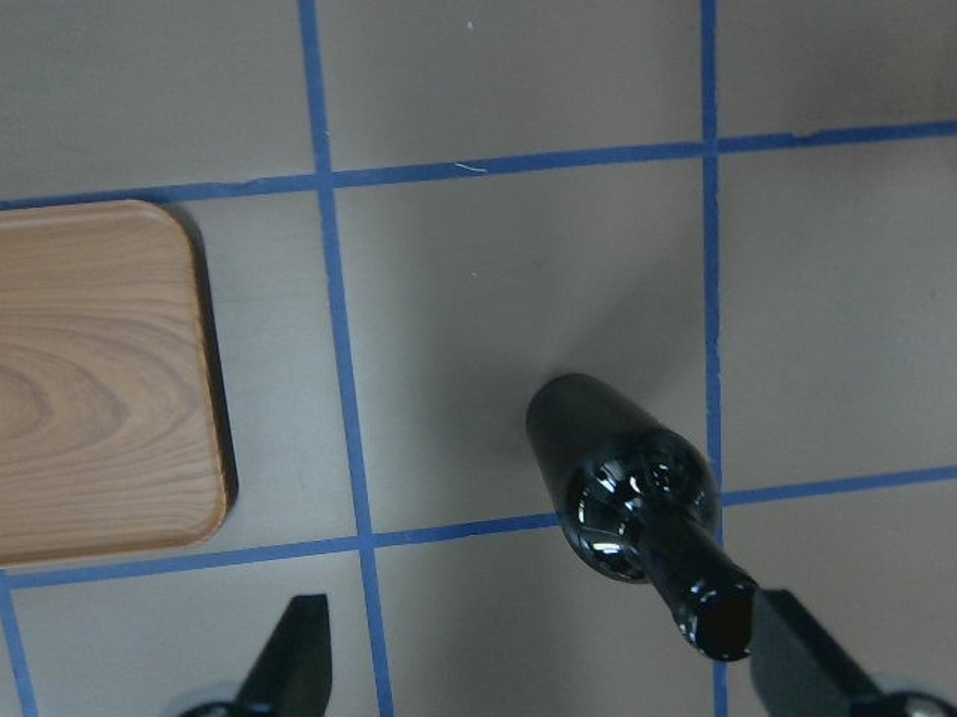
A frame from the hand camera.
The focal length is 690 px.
Operator: Forward distance along the tool axis, fingertips to the wooden tray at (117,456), in cm? Leave out the unit.
Robot: 28.2
Operator: On which side, left or right, of the fingers is the wooden tray?
Robot: left
